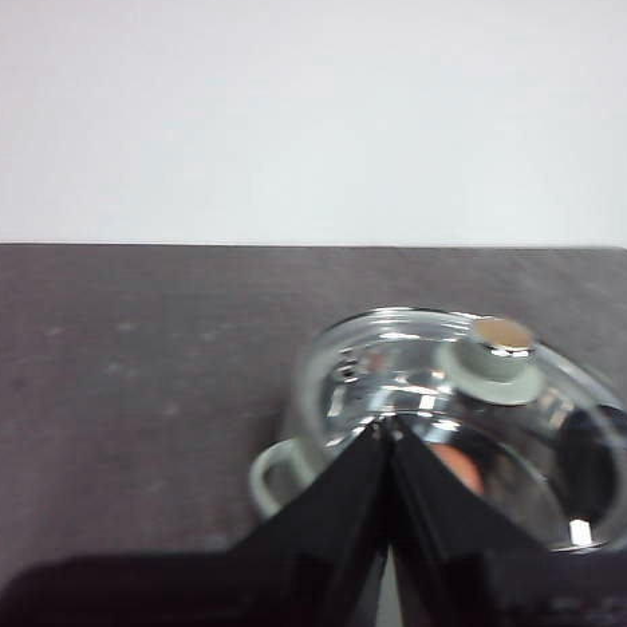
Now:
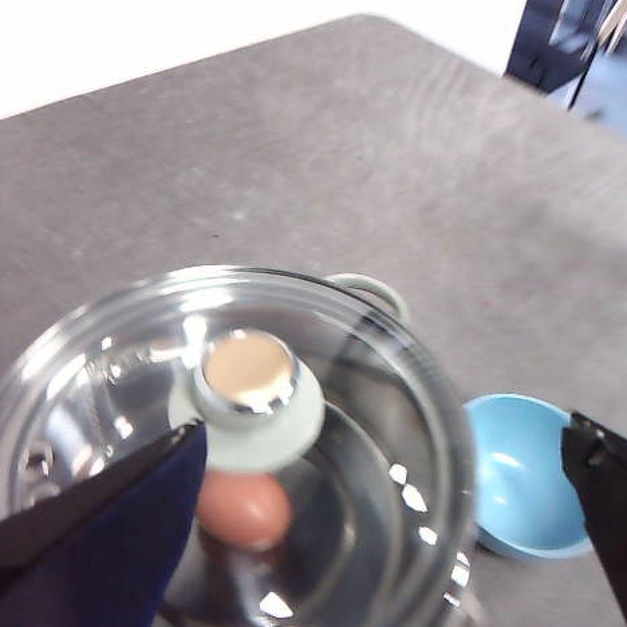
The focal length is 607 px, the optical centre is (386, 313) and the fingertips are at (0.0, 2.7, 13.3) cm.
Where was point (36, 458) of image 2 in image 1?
[346, 372]
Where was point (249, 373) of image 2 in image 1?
[501, 337]
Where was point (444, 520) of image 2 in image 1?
[624, 512]
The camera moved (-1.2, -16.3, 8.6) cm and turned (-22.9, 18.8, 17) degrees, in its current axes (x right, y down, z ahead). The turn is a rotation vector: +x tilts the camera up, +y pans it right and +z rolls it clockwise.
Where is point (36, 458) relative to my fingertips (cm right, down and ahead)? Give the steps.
Same point in image 1: (346, 372)
Lens distortion: small
Corrected for the turn = (346, 372) rotated by (22.9, -18.8, -17) degrees = (111, 163)
Parallax in y = 163 - 458 = -295 px
Pixels from centre = 163 - 313 = -150 px
Depth = (focal length · move down - pixels from centre · move ahead) / parallax = (607 · (-16.3) - (-150) · 8.6) / (-295) = (-9894.1 - (-1290)) / (-295) = -8604.1 / (-295) = 29.2 cm
Right of the camera = (x - centre x) · depth / focal length = (36 - 386) · 29.2 / 607 = -16.8 cm
Down from the camera = (y - centre y) · depth / focal length = (458 - 313) · 29.2 / 607 = 7.0 cm
Offset = (right, down, depth) - fingertips = (-16.8, 7.0, 29.2) - (0.0, 2.7, 13.3) = (-16.8, 4.3, 15.9) cm
Between the fingers? no
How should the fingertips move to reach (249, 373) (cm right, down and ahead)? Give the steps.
Same point in image 1: (501, 337)
Lens distortion: small
Corrected for the turn = (501, 337) rotated by (22.9, -18.8, -17) degrees = (265, 80)
Parallax in y = 80 - 373 = -293 px
Pixels from centre = 80 - 313 = -233 px
Depth = (focal length · move down - pixels from centre · move ahead) / parallax = (607 · (-16.3) - (-233) · 8.6) / (-293) = (-9894.1 - (-2003.8)) / (-293) = -7890.3 / (-293) = 26.9 cm
Right of the camera = (x - centre x) · depth / focal length = (249 - 386) · 26.9 / 607 = -6.1 cm
Down from the camera = (y - centre y) · depth / focal length = (373 - 313) · 26.9 / 607 = 2.7 cm
Offset = (right, down, depth) - fingertips = (-6.1, 2.7, 26.9) - (0.0, 2.7, 13.3) = (-6.1, 0.0, 13.6) cm
Between the fingers? no
